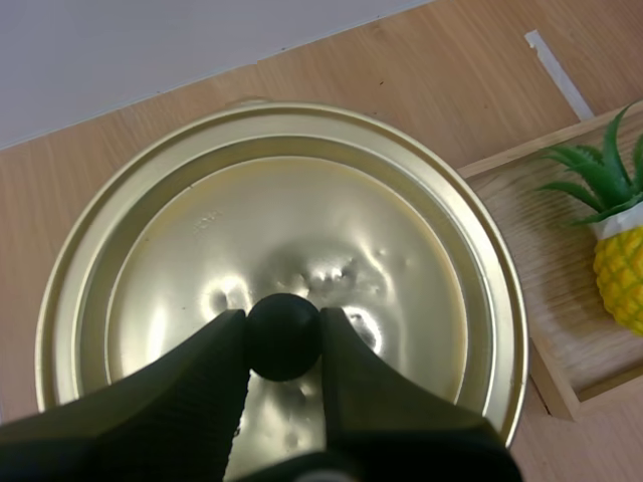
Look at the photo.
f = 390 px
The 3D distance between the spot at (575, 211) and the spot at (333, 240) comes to 201 millimeters.
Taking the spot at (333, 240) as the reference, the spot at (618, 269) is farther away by 60 millimeters.
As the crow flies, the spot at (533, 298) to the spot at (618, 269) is 50 millimeters.
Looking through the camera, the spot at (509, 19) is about 316 millimeters away.
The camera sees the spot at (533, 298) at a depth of 247 millimeters.
